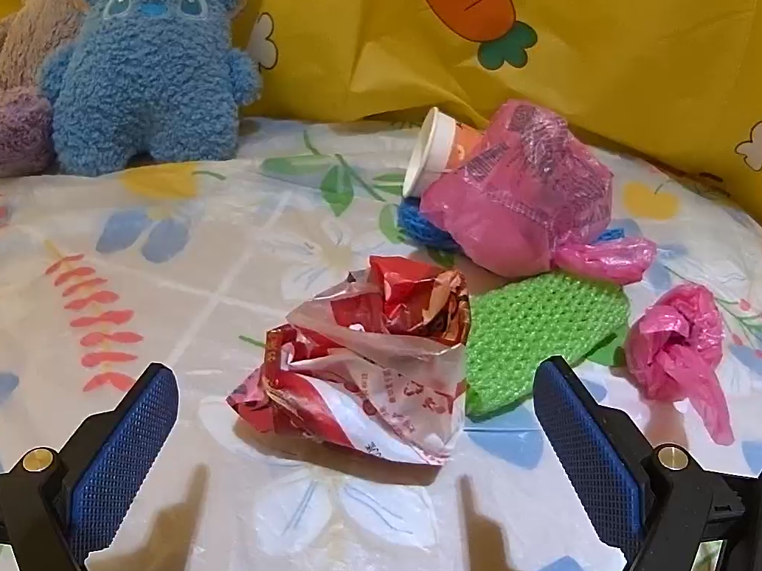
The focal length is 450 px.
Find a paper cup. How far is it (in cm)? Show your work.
Pixel: (445, 144)
Edges: (416, 197), (457, 121)
Size in the image = √((457 - 416)² + (197 - 121)²) = 86 px
Real size ≈ 6.2 cm
Distance = focal length · real size / size in the image = 450 · 6.2 / 86 = 32.4 cm
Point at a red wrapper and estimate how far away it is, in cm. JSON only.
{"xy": [363, 367], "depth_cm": 14.4}
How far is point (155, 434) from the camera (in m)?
0.095
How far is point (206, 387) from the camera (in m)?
0.190
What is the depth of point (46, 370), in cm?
17.9
